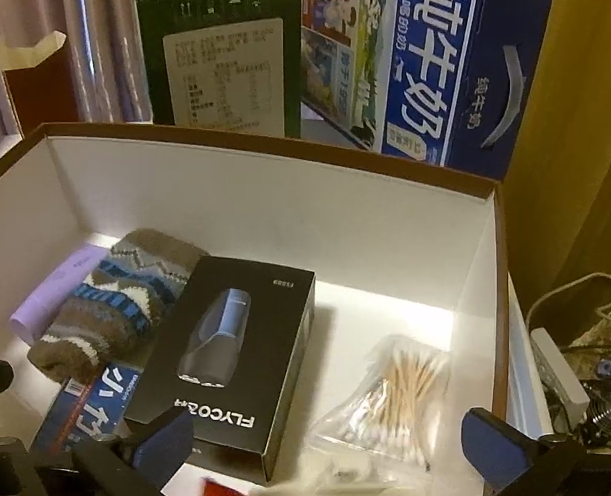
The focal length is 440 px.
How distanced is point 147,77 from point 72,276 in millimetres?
163

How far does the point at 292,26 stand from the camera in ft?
1.077

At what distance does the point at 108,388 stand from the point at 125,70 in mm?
1286

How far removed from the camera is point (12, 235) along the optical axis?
0.302 metres

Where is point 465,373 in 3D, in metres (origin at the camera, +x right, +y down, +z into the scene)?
(0.082, 0.063, 0.216)

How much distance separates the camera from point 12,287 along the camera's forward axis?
30.8 cm

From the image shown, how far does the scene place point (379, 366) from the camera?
0.856ft

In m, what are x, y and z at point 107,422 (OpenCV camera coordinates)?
(-0.113, 0.094, 0.222)

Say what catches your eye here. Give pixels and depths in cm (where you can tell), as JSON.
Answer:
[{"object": "green carton", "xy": [220, 49], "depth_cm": 32.0}, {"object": "clear packet", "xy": [347, 475]}, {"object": "small fan", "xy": [607, 406], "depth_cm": 55.5}, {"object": "black shaver box", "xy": [231, 352], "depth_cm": 24.1}]

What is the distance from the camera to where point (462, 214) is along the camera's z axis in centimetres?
25.9

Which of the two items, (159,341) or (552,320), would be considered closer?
(159,341)

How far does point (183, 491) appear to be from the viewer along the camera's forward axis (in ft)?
0.729

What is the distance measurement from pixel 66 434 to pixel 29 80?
14.16 inches

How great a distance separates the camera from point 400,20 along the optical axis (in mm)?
350

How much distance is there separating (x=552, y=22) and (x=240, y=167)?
16.12 inches

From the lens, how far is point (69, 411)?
226mm

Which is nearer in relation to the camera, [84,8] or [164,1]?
[164,1]

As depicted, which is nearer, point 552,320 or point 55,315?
point 55,315
